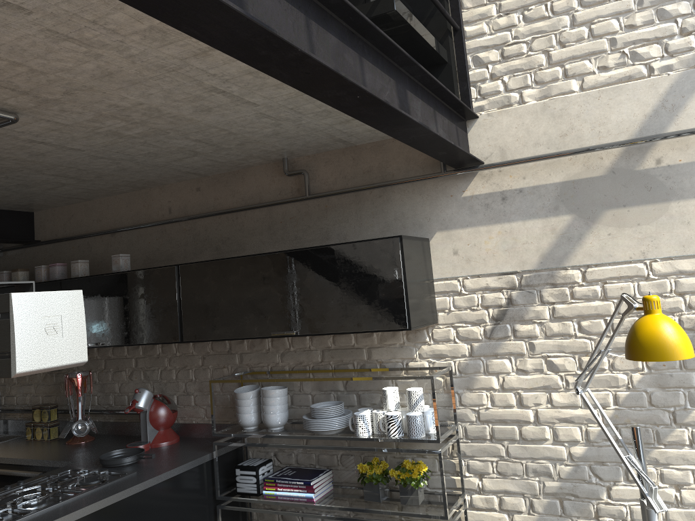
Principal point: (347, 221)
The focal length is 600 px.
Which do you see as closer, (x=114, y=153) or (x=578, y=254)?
(x=578, y=254)

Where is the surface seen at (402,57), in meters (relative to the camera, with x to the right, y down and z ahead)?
(0.19, -0.57, 2.07)

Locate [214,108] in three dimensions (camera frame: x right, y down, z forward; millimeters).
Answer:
(-533, -453, 2402)

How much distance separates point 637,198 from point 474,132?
793mm

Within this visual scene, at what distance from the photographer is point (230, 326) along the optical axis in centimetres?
305

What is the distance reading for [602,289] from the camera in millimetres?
2647

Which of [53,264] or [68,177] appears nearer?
[68,177]

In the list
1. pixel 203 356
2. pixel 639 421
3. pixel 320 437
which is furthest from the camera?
pixel 203 356

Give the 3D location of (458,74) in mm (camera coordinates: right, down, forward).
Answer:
(545, -723, 2948)

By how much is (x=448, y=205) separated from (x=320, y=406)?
121 centimetres

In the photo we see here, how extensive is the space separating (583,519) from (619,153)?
161 centimetres

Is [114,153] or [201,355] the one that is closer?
[114,153]

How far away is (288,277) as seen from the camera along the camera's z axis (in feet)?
9.57

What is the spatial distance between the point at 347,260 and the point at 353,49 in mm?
1198

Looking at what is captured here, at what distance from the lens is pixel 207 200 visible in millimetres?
3656

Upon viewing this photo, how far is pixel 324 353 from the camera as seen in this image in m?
3.23

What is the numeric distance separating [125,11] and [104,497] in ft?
6.70

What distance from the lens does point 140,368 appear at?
3811mm

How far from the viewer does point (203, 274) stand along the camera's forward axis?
3.15m

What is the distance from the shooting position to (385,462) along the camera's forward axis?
289 centimetres

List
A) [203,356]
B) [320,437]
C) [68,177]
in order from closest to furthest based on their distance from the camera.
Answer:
1. [320,437]
2. [68,177]
3. [203,356]

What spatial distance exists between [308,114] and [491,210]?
993mm

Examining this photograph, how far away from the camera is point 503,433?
279cm
